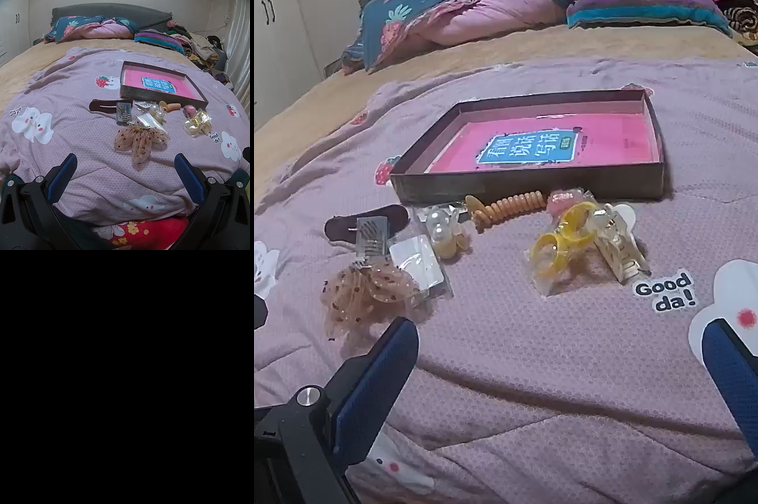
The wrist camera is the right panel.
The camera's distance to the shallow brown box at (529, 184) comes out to 13.5 inches.
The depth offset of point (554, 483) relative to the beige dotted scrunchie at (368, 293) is -2.7 inches.
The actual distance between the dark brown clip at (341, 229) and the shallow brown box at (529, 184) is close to 8.8 inches.
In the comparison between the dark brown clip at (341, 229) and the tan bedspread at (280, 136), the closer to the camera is the dark brown clip.
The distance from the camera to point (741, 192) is 11.4 inches.
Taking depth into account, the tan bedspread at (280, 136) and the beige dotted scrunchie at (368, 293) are 40.1 inches apart.
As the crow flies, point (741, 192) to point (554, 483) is 12.4 inches.
